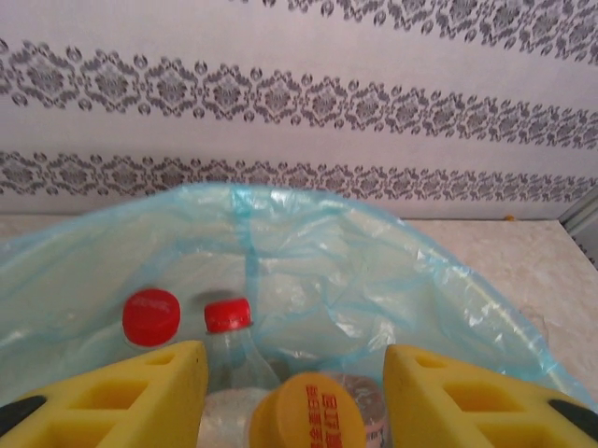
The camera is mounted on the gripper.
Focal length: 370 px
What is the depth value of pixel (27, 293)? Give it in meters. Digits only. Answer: 0.145
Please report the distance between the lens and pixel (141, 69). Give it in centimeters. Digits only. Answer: 37.5
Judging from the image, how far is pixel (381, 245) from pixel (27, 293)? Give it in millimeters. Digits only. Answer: 163
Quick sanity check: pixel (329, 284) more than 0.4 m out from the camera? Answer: no
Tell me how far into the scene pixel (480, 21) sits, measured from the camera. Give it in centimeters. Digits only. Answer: 40.9
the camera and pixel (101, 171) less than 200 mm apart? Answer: no
